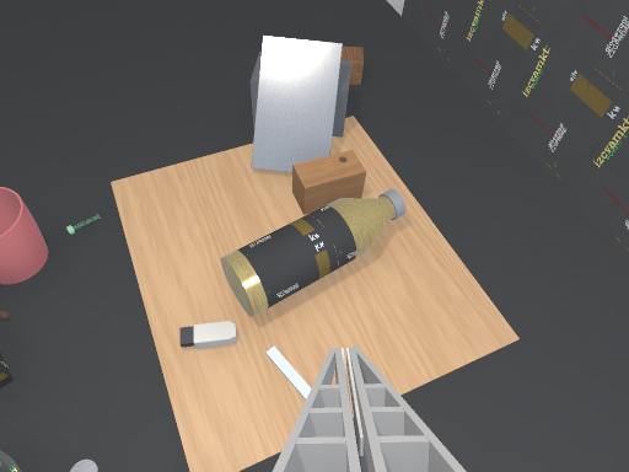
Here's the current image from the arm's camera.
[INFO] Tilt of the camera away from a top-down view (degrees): 36 degrees
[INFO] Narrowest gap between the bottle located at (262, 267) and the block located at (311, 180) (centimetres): 2.2 centimeters
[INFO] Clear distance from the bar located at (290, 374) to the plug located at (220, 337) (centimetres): 2.9 centimeters
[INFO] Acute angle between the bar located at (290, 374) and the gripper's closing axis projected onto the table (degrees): 49 degrees
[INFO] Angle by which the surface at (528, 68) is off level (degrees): 90 degrees
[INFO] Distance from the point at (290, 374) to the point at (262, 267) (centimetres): 9.7 centimeters
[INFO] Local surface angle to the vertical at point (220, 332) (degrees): 89 degrees
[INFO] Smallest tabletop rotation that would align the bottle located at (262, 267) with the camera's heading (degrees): 53 degrees
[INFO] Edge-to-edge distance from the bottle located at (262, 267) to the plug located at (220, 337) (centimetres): 1.6 centimeters
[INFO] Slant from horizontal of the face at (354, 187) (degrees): 90 degrees
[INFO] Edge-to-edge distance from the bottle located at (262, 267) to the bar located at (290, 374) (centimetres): 3.2 centimeters
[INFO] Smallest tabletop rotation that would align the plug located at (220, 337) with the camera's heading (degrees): 78 degrees
